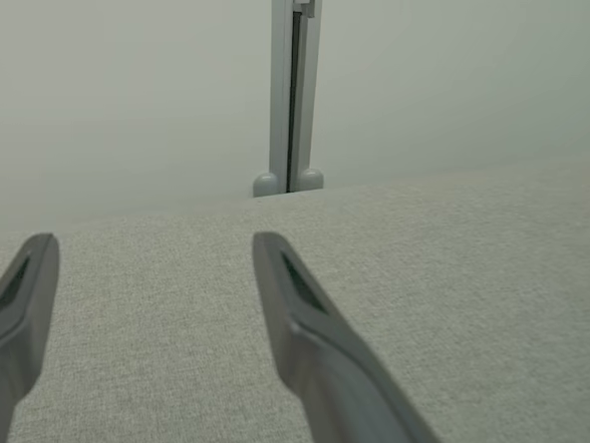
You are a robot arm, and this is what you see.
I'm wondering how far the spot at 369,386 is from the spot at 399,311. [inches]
That's roughly 9.3 inches.
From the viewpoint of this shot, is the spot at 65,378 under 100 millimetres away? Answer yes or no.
No
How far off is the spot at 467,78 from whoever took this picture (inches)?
It's about 31.9 inches away.
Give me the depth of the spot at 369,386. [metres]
Its depth is about 0.074 metres.
